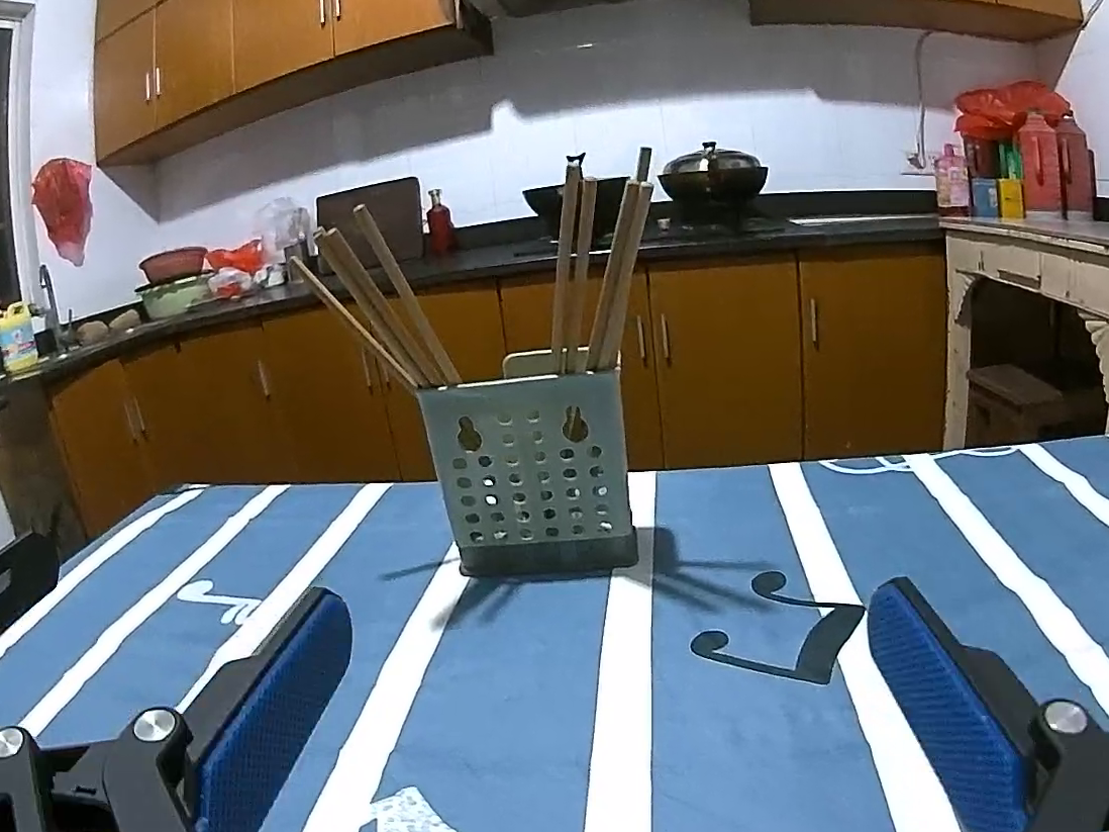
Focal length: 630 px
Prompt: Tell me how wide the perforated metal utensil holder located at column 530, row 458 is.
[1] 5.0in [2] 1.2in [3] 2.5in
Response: 1

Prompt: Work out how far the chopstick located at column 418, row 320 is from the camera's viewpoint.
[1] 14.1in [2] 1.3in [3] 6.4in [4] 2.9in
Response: 1

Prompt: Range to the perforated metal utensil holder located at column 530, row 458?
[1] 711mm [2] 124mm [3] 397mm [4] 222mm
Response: 3

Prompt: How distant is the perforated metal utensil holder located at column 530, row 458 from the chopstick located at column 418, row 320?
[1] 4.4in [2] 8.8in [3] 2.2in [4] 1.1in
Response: 1

